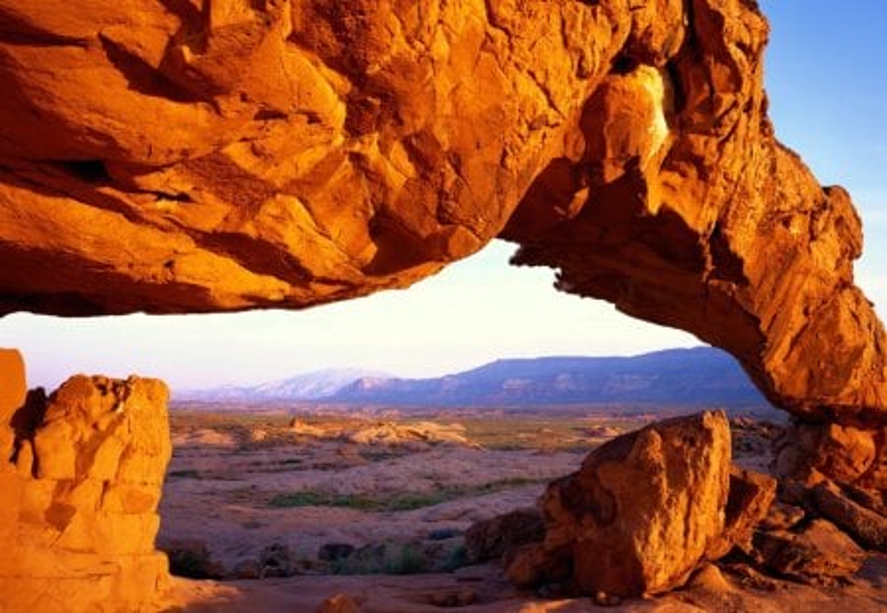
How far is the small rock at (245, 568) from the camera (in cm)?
1099.2
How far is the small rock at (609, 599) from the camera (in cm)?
850.0
